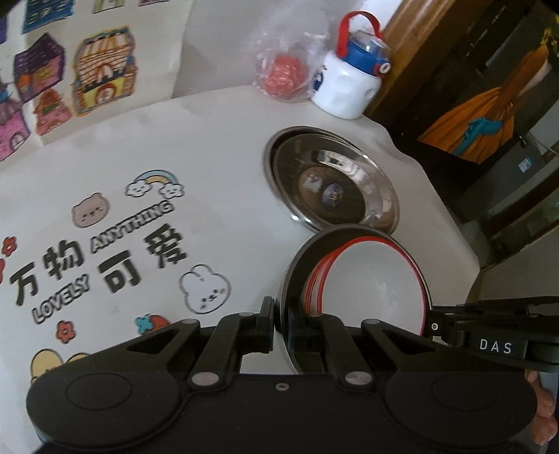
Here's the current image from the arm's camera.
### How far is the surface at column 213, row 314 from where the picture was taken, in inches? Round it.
About 8 in.

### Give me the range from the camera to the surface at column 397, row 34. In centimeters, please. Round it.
About 32 cm.

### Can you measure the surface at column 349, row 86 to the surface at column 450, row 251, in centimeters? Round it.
That's roughly 31 cm.

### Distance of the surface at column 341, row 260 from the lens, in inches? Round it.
Maybe 6 in.

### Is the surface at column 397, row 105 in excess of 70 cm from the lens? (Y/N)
N

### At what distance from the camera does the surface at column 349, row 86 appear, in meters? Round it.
About 0.35 m.

